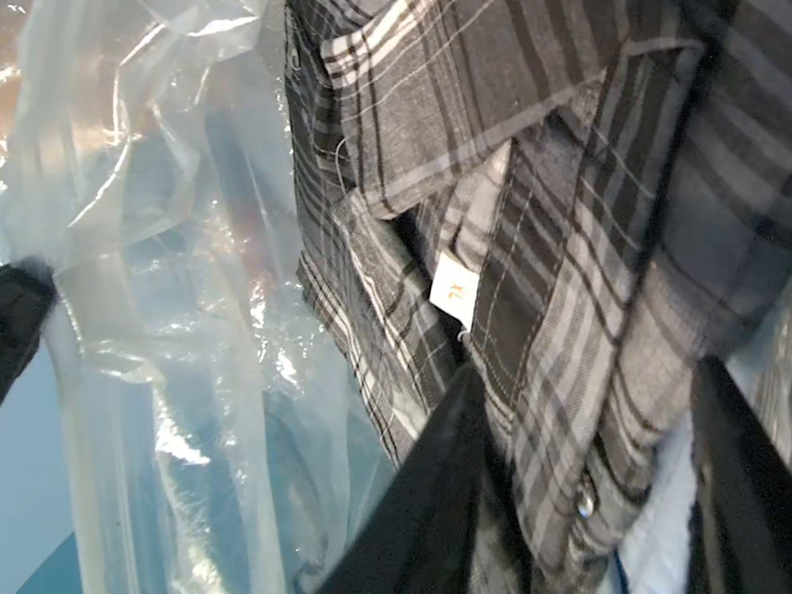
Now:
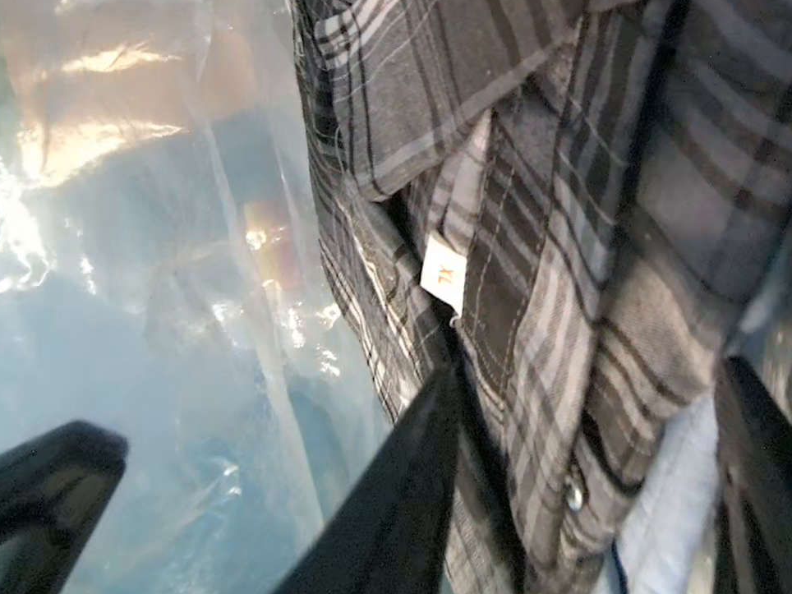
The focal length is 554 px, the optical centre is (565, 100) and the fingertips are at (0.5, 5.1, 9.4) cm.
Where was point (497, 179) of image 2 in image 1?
[514, 201]
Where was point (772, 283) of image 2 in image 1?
[781, 305]
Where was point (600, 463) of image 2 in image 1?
[608, 474]
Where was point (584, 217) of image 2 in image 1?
[607, 241]
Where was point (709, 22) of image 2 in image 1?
[741, 68]
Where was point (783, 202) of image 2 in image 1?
out of view
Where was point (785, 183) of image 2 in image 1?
out of view
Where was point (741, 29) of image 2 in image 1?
[773, 76]
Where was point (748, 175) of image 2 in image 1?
[771, 206]
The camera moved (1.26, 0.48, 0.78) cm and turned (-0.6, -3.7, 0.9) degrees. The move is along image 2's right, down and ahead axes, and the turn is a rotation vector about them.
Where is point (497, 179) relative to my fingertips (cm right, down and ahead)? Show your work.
In image 1: (514, 201)
Lens distortion: small
Without the rotation = (514, 201) rotated by (0.6, 3.7, -0.9) degrees = (552, 195)
Disparity in x = 552 - 497 = 55 px
Pixels from centre = 552 - 565 = -13 px
Depth = (focal length · move right - pixels from centre · move ahead) / disparity = (554 · 1.26 - (-13) · 0.78) / 55 = (698.04 - (-10.14)) / 55 = 708.18 / 55 = 12.9 cm
Right of the camera = (x - centre x) · depth / focal length = (497 - 565) · 12.9 / 554 = -1.6 cm
Down from the camera = (y - centre y) · depth / focal length = (179 - 100) · 12.9 / 554 = 1.8 cm
From the fingertips = (right, down, depth) - fingertips = (-1.6, 1.8, 12.9) - (0.5, 5.1, 9.4) = (-2.1, -3.3, 3.5) cm
Is that point where the fingertips would close? no
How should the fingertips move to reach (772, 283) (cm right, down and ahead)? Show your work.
In image 1: (781, 305)
Lens distortion: small
Without the rotation = (781, 305) rotated by (0.6, 3.7, -0.9) degrees = (826, 300)
Disparity in x = 826 - 772 = 54 px
Pixels from centre = 826 - 565 = 261 px
Depth = (focal length · move right - pixels from centre · move ahead) / disparity = (554 · 1.26 - 261 · 0.78) / 54 = (698.04 - 203.58) / 54 = 494.46 / 54 = 9.2 cm
Right of the camera ≈ 3.4 cm
Down from the camera ≈ 2.8 cm
From the fingertips = (right, down, depth) - fingertips = (3.4, 2.8, 9.2) - (0.5, 5.1, 9.4) = (2.9, -2.3, -0.2) cm
Is that point where the fingertips would close? no
